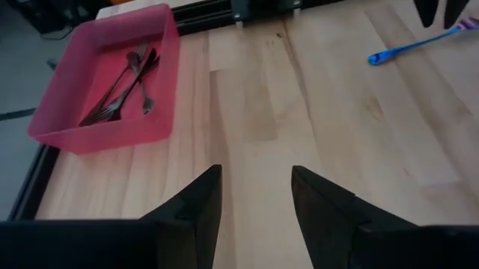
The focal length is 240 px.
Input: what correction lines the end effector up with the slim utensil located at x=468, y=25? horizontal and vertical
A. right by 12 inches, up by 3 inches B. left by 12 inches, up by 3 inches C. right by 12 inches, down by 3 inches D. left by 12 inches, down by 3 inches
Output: A
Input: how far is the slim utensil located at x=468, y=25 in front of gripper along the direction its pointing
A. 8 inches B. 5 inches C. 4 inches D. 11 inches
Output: D
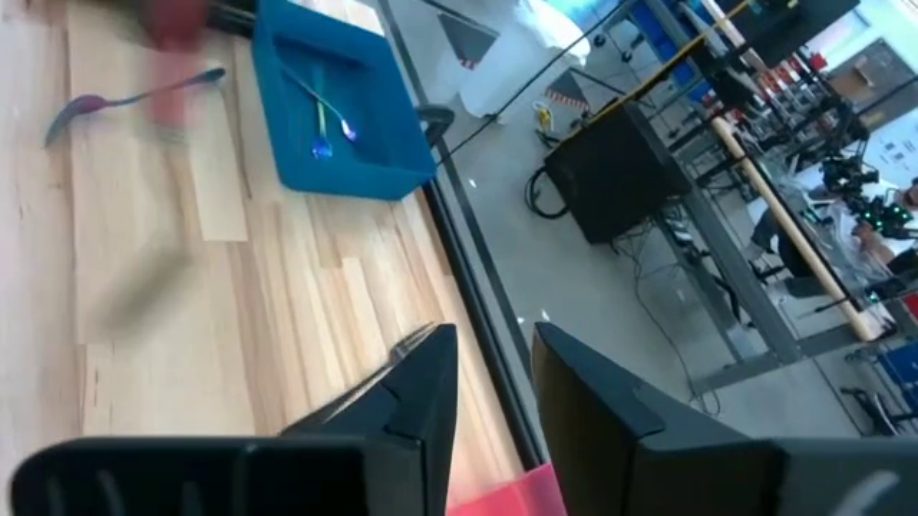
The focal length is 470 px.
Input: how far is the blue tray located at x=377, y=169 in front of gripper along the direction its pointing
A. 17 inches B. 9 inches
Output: A
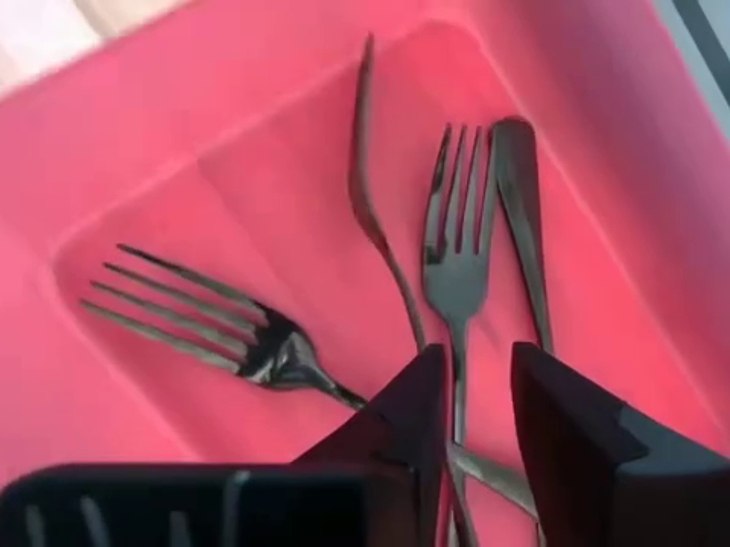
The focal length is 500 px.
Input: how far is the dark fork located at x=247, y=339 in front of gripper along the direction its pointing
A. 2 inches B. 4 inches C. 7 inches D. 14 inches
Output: A
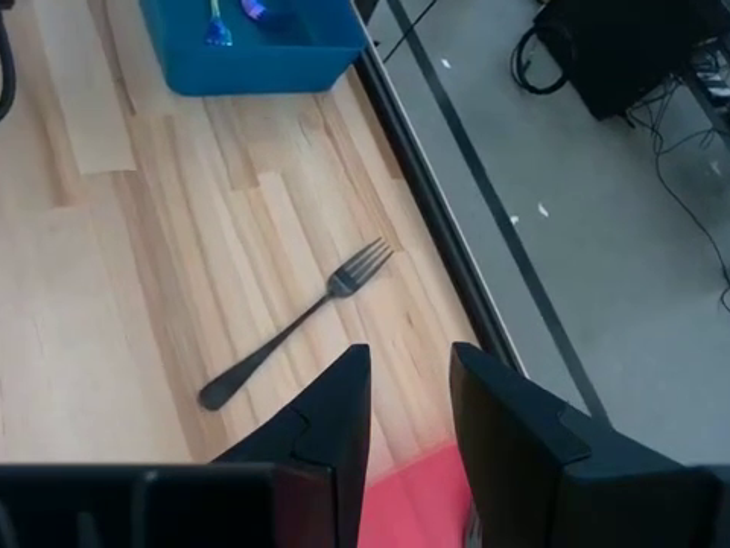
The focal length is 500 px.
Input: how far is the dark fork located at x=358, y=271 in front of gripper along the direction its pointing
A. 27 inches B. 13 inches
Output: B
